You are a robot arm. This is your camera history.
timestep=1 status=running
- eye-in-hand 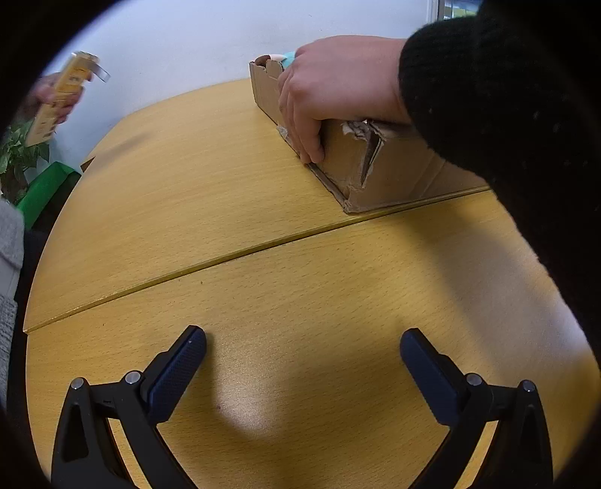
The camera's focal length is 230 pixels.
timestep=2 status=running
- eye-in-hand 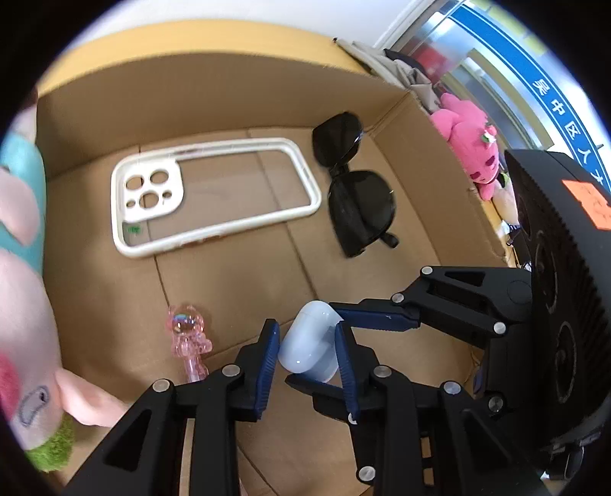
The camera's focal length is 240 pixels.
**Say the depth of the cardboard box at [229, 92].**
Approx. 5.5 inches

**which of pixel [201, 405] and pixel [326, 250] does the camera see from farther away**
Pixel [326, 250]

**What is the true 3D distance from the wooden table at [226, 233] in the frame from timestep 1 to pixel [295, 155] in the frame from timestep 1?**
Approx. 4.8 inches

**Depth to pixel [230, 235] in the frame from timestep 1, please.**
Approx. 6.4 inches

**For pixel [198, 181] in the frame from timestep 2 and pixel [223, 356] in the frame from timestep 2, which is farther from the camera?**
Pixel [198, 181] in the frame from timestep 2

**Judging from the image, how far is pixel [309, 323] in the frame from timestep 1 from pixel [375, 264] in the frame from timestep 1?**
Approx. 2.4 inches

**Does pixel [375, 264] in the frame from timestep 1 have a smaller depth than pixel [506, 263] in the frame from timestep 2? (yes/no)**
Yes

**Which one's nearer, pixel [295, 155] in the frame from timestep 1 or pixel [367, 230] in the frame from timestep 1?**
Pixel [367, 230] in the frame from timestep 1

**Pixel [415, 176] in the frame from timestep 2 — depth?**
Approx. 9.5 inches

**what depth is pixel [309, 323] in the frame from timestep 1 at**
Approx. 4.9 inches

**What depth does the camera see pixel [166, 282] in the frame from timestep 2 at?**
Approx. 5.1 inches

